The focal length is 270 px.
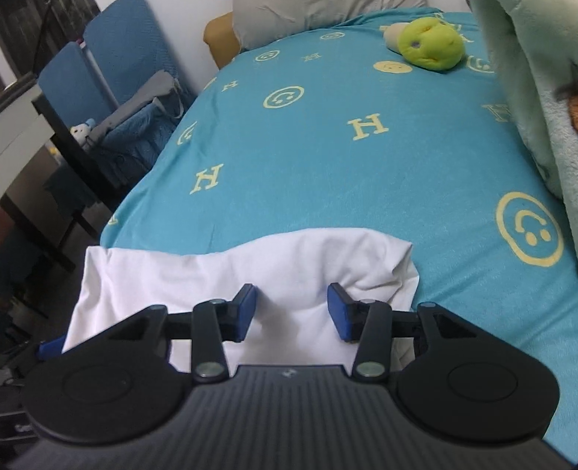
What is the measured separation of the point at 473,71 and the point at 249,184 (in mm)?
443

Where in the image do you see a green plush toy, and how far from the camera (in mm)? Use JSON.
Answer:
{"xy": [430, 43], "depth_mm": 342}

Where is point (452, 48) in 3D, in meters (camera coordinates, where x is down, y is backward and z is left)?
(-0.320, -0.332, -0.284)

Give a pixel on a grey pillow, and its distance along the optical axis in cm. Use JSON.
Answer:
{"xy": [305, 13], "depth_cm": 67.9}

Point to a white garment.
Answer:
(249, 269)

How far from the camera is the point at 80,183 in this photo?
0.917m

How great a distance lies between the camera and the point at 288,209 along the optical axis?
251mm

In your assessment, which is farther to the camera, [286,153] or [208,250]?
[286,153]

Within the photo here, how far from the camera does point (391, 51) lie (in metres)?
0.463

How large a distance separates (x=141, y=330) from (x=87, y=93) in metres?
1.484

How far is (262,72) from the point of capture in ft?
1.870

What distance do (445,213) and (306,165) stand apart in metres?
0.150

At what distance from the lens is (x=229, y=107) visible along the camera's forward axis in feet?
1.587

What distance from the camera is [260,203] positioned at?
0.269m

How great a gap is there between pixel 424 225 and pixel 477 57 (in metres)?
0.471

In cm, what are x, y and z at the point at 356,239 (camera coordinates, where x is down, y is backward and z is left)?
(0.2, -14.4, -3.6)

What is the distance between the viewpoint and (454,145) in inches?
9.41

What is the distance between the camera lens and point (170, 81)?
87.5 centimetres

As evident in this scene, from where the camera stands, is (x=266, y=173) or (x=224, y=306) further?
(x=266, y=173)

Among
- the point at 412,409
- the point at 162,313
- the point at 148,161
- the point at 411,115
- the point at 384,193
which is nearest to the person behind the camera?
the point at 412,409
